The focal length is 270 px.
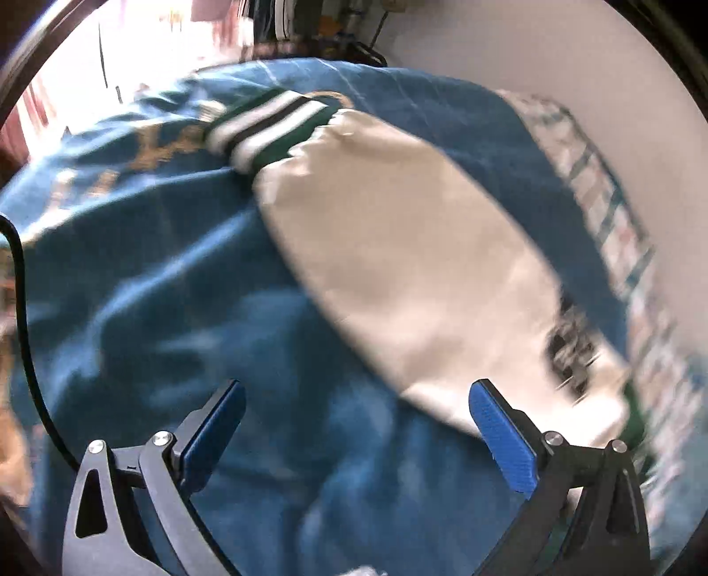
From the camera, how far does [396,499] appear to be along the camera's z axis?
0.276 ft

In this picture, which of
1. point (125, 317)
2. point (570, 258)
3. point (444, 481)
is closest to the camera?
point (125, 317)

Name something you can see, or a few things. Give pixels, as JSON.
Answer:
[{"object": "white wall", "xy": [552, 58]}, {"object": "plaid blanket", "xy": [620, 212]}, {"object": "black cable", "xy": [22, 310]}, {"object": "blue bedsheet", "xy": [155, 288]}]

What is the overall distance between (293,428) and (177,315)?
5.6 cm

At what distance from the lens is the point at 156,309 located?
0.239 feet

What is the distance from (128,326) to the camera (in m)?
0.067

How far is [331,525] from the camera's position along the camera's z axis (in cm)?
7.2

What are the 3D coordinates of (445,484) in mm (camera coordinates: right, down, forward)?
(37, 78, 91)

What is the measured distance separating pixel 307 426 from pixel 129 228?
0.326ft

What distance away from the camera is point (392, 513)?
0.081 m

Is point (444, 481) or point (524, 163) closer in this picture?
point (444, 481)

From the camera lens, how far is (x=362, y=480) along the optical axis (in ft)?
0.273

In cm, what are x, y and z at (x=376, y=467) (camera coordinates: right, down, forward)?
(0.7, 6.1, 8.6)

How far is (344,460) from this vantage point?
0.087 m

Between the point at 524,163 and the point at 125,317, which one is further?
the point at 524,163

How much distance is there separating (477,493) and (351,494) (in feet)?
0.201

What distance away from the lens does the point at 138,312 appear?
0.070 metres

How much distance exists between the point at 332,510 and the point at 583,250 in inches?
10.35
